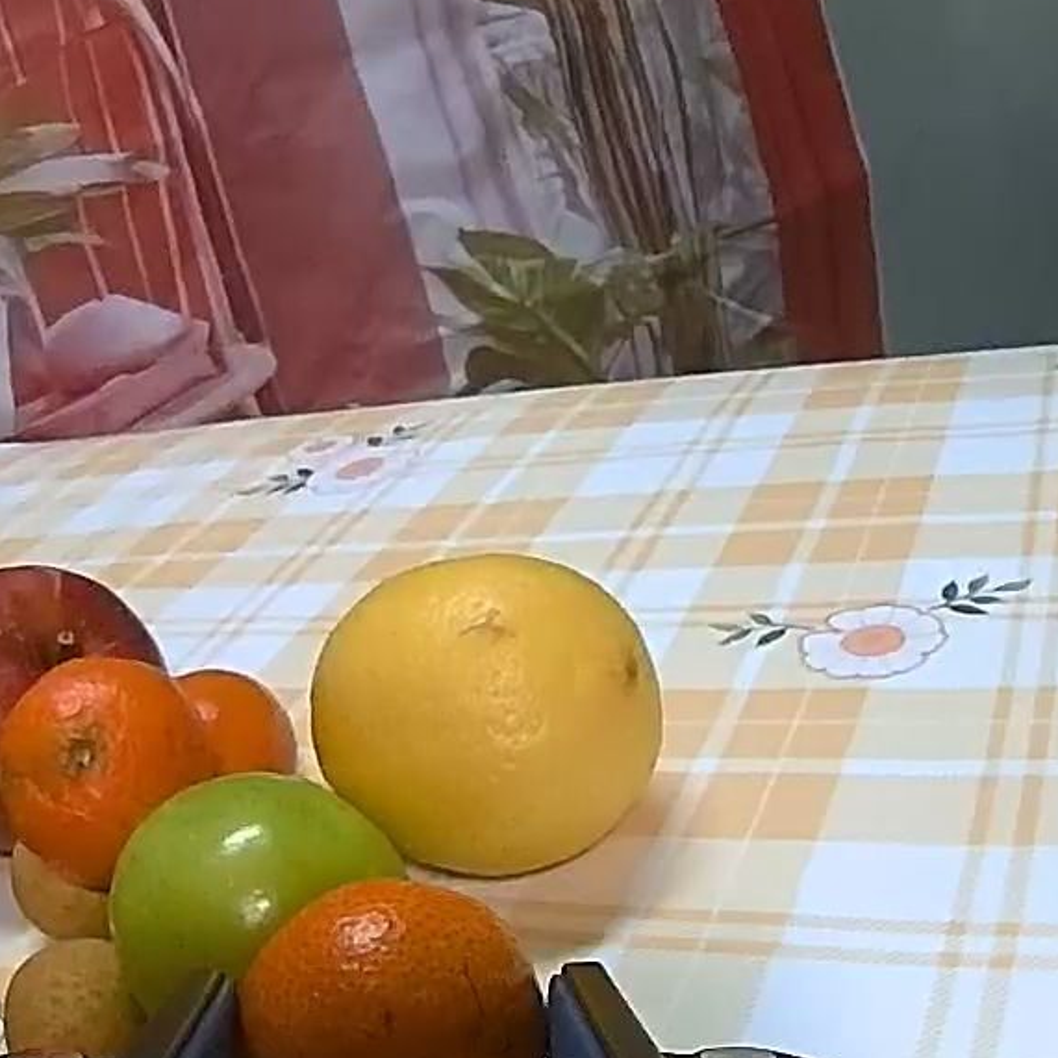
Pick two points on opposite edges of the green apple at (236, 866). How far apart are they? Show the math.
Real size ~ 4.2 cm
Edge pixels: (115, 944), (342, 800)
Size in the image = sqrt((342 - 115)**2 + (944 - 800)**2) = 269 px
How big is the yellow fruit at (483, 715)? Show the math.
Real size ~ 5.8 cm
Edge pixels: (313, 737), (658, 694)
Size in the image = sqrt((658 - 313)**2 + (737 - 694)**2) = 348 px
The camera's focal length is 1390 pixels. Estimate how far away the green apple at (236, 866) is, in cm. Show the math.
Distance = focal length * real size / size in the image = 1390 * 4.2 / 269 = 21.7 cm
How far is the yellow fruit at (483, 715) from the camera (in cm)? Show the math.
Distance = focal length * real size / size in the image = 1390 * 5.8 / 348 = 23.2 cm
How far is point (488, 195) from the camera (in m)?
0.86
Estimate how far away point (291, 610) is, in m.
0.38
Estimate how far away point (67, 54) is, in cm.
72.2
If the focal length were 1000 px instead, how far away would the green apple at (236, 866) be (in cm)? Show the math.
Distance = focal length * real size / size in the image = 1000 * 4.2 / 269 = 15.6 cm
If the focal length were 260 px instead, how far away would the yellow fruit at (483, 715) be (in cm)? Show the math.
Distance = focal length * real size / size in the image = 260 * 5.8 / 348 = 4.3 cm
